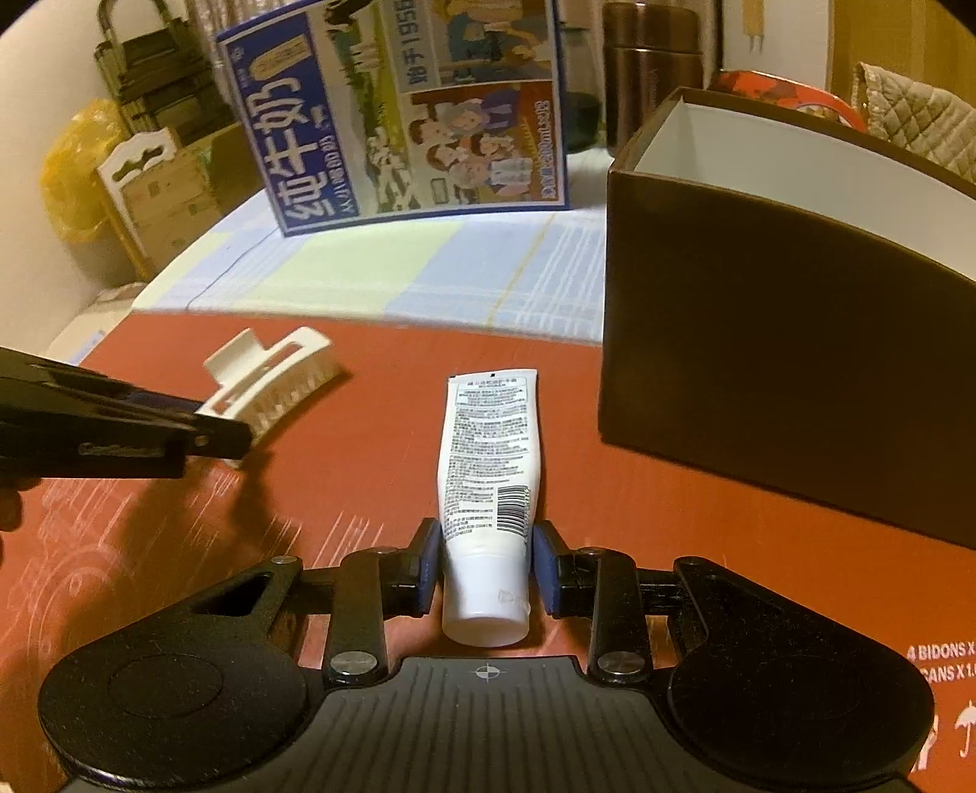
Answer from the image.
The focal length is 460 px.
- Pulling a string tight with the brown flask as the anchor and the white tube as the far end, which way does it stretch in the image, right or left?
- Left.
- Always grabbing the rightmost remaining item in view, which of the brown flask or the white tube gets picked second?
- The white tube.
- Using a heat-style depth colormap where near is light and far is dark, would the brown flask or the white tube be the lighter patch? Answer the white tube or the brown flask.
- The white tube.
